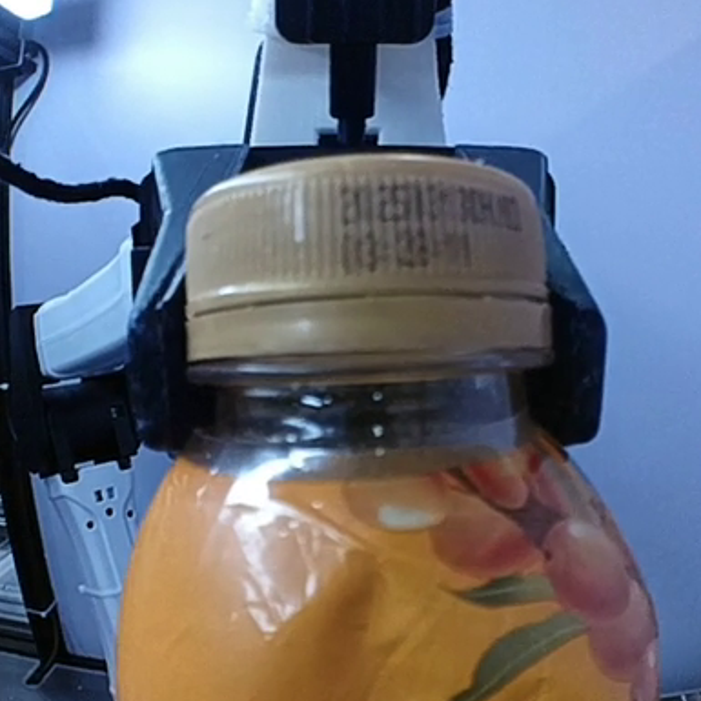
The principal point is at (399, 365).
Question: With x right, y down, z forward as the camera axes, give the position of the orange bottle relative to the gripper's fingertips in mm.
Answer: [-1, -30, -39]

